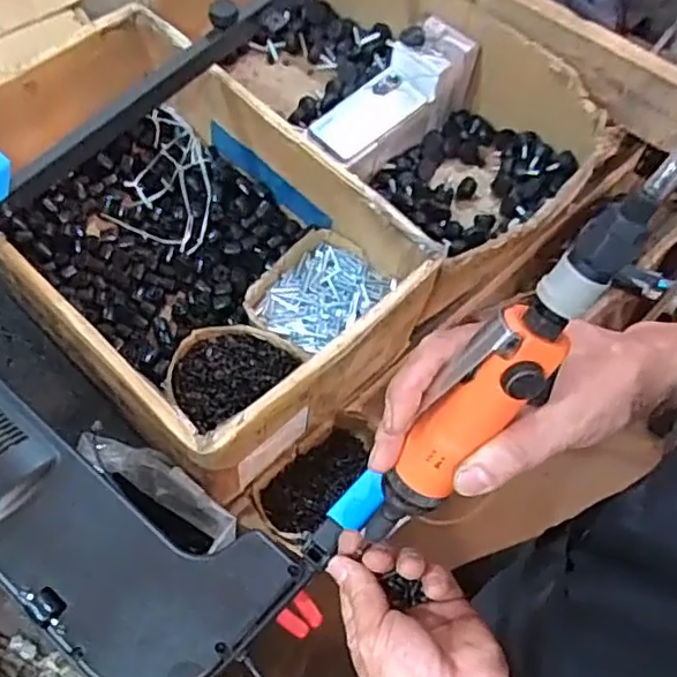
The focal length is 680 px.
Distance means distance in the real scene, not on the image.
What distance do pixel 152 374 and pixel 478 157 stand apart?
0.57 meters

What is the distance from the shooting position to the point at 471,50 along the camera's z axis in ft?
3.27

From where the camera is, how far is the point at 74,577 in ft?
1.58

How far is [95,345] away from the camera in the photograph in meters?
0.66

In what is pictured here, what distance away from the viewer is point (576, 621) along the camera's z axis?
406mm

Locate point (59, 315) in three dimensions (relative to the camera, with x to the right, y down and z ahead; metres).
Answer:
(-0.280, -0.022, 0.668)

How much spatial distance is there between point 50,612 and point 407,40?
2.818 feet

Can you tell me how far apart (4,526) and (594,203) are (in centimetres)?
94.3

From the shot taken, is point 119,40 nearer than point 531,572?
No

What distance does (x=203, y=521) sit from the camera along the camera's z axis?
0.65 meters

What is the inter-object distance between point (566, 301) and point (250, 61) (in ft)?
3.06

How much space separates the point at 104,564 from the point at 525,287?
2.424 feet

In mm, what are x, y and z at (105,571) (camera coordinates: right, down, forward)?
(-180, 180, 488)

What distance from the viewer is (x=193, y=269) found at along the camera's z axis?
0.90 meters

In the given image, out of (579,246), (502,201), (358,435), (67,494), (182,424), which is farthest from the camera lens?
(502,201)

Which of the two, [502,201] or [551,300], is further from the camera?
[502,201]

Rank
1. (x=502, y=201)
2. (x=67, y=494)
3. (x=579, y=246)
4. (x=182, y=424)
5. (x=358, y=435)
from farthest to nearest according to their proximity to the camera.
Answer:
(x=502, y=201) → (x=358, y=435) → (x=182, y=424) → (x=67, y=494) → (x=579, y=246)

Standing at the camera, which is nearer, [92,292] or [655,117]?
[92,292]

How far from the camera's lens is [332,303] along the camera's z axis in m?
0.83

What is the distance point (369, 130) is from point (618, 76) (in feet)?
1.03

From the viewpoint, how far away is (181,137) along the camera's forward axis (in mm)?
976

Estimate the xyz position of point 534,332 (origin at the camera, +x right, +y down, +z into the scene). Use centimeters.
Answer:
(9.0, 0.0, 33.9)

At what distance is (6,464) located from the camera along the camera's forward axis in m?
0.53
